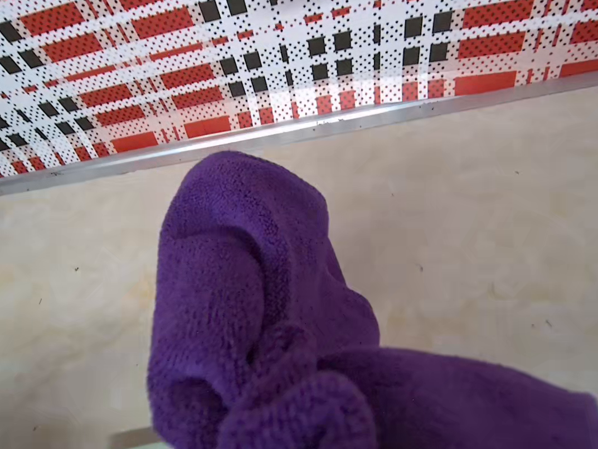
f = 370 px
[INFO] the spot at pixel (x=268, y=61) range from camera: 452 mm
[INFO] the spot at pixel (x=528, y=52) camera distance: 462 mm
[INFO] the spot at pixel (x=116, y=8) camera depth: 387 mm
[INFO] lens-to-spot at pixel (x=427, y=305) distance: 341 mm
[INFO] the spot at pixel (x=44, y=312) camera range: 391 mm
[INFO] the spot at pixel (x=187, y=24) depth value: 408 mm
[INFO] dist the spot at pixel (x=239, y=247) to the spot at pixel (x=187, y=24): 391 mm
